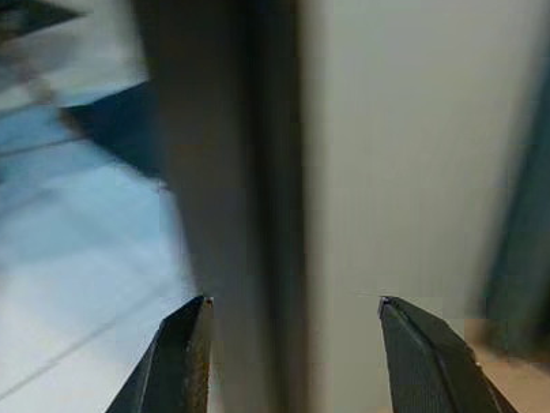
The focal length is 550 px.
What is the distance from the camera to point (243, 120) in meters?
0.395

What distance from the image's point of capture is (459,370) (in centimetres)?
7.7

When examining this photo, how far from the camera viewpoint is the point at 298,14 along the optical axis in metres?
0.350

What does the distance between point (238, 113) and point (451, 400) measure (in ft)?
1.102

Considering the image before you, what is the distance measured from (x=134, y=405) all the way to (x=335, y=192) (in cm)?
40.0

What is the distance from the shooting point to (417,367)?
8.7 cm

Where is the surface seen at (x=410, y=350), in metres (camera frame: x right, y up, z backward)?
(0.022, -0.024, -0.091)

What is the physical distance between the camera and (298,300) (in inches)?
19.79

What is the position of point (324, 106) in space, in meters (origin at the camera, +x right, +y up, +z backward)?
(0.035, 0.071, -0.404)

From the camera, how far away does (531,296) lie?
0.851 m

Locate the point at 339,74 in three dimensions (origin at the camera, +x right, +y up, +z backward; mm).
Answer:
(45, 93, -400)

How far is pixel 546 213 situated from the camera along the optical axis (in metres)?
0.807

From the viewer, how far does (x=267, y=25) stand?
0.350 metres

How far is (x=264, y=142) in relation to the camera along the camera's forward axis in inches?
15.83

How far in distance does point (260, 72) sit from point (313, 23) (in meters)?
0.045
